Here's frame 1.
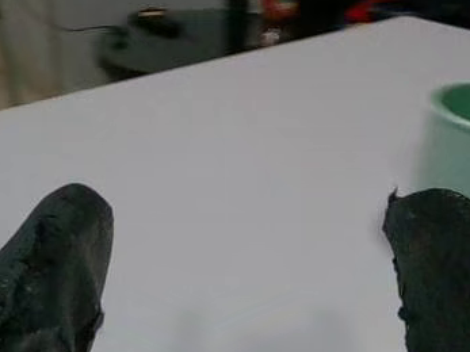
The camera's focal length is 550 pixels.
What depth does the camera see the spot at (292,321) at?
Estimated at 28.8 centimetres.

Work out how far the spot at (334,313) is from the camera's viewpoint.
Roughly 29.3 centimetres.

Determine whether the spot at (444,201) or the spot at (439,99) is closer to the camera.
the spot at (444,201)

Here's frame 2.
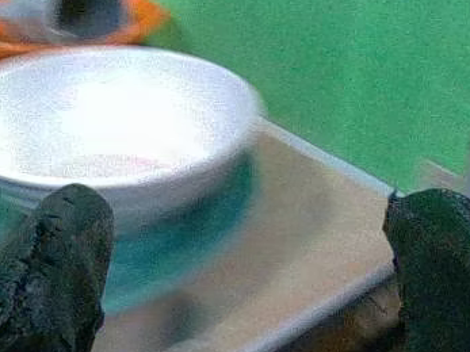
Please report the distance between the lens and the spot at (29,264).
7.2 centimetres, roughly.

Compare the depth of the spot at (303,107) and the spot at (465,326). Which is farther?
The more distant is the spot at (303,107).

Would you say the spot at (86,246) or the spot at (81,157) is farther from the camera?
I'd go with the spot at (81,157).

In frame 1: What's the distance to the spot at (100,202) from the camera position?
Approximately 10.0 centimetres.

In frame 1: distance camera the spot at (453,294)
Approximately 7.7 centimetres.

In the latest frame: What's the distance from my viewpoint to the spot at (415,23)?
The camera is 28.8 centimetres from the spot at (415,23).

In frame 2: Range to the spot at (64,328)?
Somewhere near 7.4 centimetres.

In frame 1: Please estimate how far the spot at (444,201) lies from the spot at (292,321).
Looks like 21.3 centimetres.

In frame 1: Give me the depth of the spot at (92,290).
Roughly 8.9 centimetres from the viewpoint.

